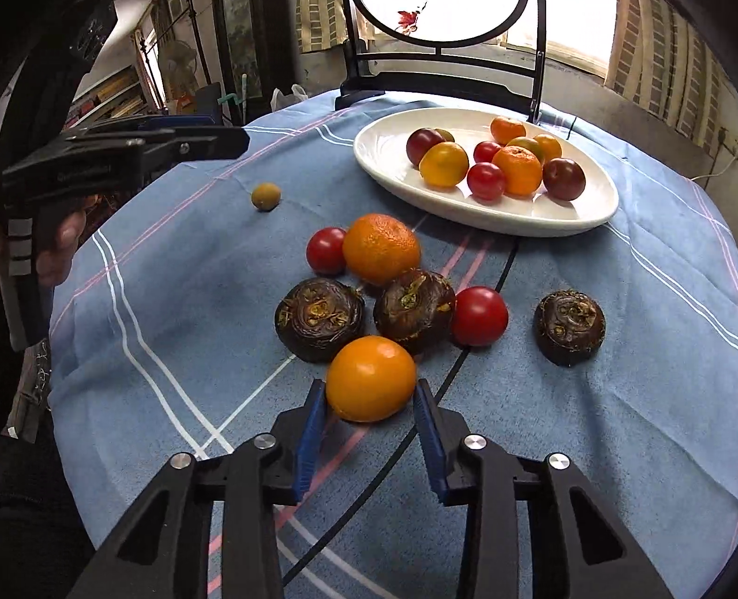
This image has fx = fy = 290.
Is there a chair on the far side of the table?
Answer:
Yes, there is a black chair on the far side of the table.
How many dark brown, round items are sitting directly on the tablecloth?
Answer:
There are three dark brown, round items directly on the tablecloth.
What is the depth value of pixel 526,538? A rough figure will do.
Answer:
about 8 cm
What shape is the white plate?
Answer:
The white plate is oval.
